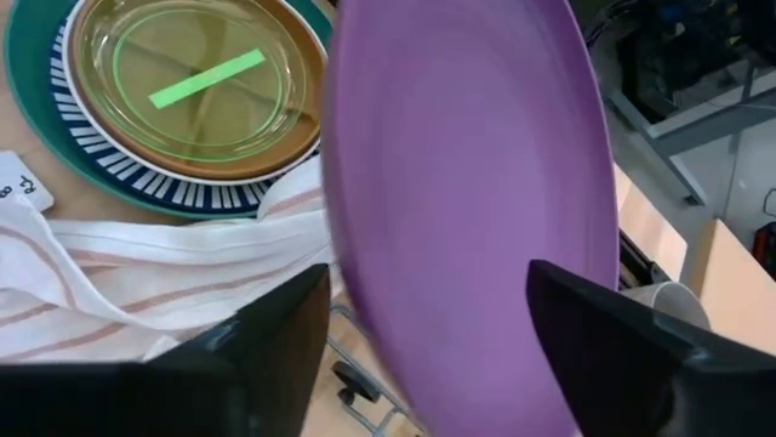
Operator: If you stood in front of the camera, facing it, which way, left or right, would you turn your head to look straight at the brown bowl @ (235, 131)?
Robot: right
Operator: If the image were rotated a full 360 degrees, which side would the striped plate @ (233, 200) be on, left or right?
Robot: left
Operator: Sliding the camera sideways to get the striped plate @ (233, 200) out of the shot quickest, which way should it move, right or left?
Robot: right
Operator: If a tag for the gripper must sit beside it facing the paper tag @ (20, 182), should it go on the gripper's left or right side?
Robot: left
